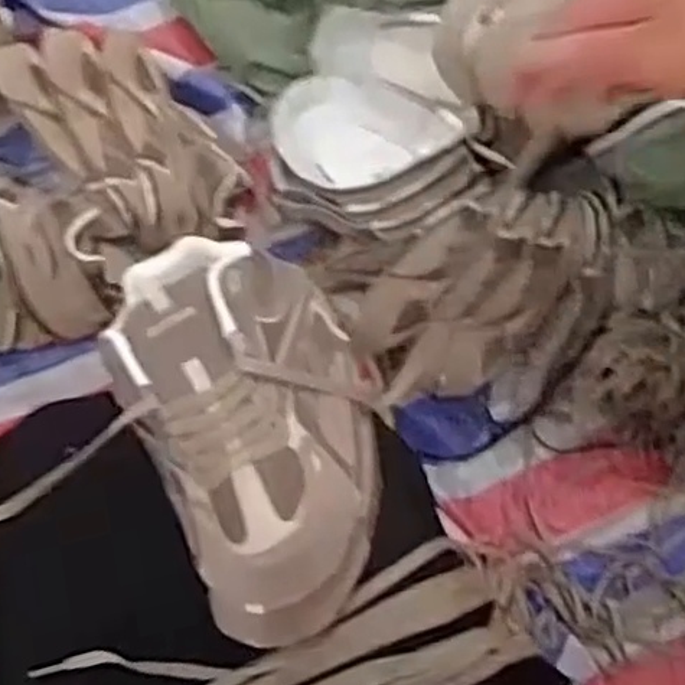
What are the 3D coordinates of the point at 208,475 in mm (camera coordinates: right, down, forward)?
(-79, 78, 561)

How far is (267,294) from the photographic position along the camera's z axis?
1.976 feet

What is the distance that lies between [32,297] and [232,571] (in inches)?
17.36

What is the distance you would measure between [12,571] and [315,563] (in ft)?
0.65

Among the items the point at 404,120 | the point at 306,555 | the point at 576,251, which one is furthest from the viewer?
the point at 404,120

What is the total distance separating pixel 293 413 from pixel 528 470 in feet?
1.47

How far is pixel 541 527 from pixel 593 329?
0.20 m

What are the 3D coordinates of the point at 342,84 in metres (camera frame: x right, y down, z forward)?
(0.000, -0.283, 1.069)

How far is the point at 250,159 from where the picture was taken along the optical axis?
1.06m

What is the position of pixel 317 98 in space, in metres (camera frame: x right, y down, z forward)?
(-0.027, -0.269, 1.074)

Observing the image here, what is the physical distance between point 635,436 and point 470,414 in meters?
0.16

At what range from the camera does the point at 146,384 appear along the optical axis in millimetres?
576

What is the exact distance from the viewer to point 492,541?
2.947 feet

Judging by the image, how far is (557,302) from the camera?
2.941ft

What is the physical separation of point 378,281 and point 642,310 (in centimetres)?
24.7

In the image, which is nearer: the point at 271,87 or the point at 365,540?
the point at 365,540

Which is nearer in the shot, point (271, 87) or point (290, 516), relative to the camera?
point (290, 516)

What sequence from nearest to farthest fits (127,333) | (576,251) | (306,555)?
(306,555) < (127,333) < (576,251)

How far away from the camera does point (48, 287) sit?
879 mm

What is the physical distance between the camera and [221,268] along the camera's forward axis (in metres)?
0.58

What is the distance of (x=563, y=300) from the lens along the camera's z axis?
89.4 cm

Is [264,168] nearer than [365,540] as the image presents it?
No

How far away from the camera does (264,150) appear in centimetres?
105.7
